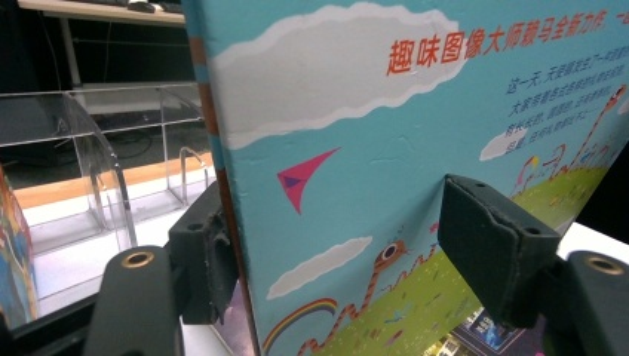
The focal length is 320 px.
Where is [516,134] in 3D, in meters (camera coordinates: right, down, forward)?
(0.078, -0.017, 0.124)

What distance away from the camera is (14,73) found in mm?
1168

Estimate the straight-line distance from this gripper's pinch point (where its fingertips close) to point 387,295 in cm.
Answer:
4.4

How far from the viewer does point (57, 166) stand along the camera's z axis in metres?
1.529

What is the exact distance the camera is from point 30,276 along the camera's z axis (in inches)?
9.09

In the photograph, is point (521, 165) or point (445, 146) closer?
point (445, 146)

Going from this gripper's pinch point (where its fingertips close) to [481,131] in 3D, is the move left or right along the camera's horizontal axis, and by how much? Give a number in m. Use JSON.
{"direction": "right", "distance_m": 0.042}

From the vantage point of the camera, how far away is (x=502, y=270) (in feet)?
0.238

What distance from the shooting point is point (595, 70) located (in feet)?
0.493

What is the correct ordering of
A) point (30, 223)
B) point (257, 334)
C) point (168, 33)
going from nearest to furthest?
point (257, 334), point (30, 223), point (168, 33)

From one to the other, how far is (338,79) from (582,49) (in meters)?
0.119

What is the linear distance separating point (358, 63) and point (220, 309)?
0.062 meters

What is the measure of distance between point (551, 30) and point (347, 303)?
0.103 m

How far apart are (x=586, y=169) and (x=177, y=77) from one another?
193.6cm

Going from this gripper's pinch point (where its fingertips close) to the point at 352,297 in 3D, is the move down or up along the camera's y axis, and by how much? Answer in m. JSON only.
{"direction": "down", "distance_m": 0.030}

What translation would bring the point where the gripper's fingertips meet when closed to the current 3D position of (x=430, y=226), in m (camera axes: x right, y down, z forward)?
(0.032, 0.010, 0.001)

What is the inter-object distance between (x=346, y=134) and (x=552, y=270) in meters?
0.052

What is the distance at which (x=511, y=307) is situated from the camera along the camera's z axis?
2.82 inches

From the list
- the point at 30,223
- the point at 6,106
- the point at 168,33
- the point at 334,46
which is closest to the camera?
the point at 334,46

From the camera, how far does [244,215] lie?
0.064 meters

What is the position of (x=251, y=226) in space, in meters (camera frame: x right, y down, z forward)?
(-0.013, 0.010, 0.066)

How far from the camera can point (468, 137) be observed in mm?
96

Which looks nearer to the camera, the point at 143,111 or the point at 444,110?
the point at 444,110

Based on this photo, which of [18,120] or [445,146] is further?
[18,120]

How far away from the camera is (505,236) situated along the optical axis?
7.1cm

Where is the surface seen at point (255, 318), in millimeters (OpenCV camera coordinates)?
(-15, 35, 80)

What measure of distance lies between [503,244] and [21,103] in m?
0.324
